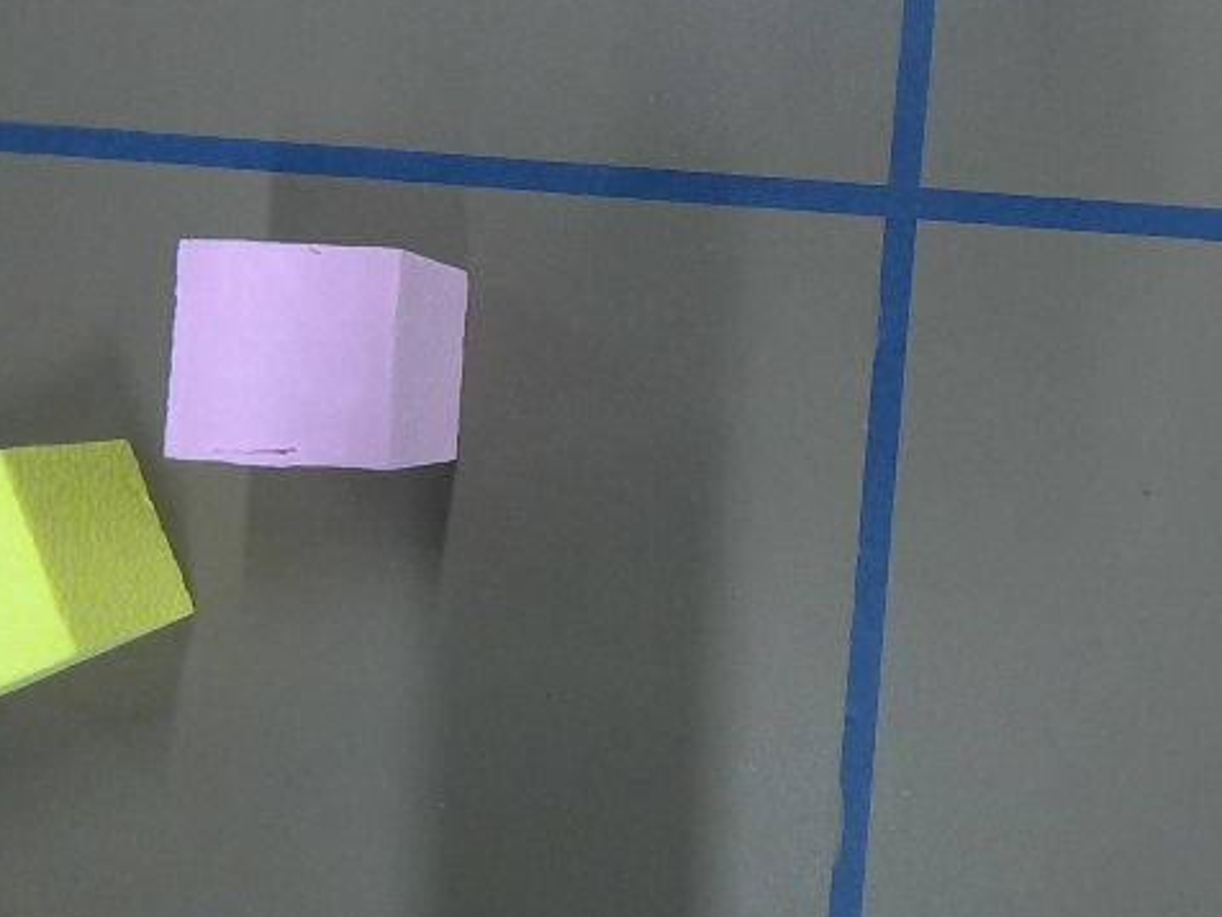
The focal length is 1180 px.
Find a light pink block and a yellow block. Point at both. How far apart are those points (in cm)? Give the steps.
Light pink block: pixel (317, 353), depth ≈ 31.9 cm
Yellow block: pixel (52, 566), depth ≈ 32.6 cm
Difference across the image ≈ 9.6 cm
Depth difference = 32.6 − 31.9 = 0.7 cm
Total distance = √(difference across the image² + depth difference²) = √(9.6² + 0.7²) = 9.6 cm
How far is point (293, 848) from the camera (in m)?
0.37
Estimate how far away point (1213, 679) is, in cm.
36.2
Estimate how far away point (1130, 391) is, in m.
0.37
